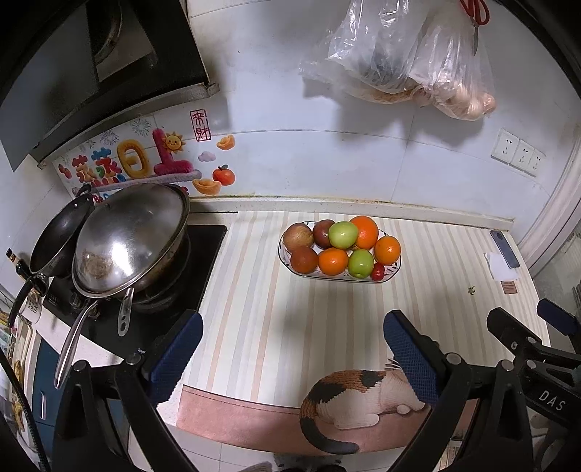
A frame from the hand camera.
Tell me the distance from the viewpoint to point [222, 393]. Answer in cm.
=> 30.4cm
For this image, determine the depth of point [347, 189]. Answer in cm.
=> 52.1cm
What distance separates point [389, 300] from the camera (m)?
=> 0.406m
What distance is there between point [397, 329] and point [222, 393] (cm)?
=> 34.1cm
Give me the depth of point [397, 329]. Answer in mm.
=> 93mm
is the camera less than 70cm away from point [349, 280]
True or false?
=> true
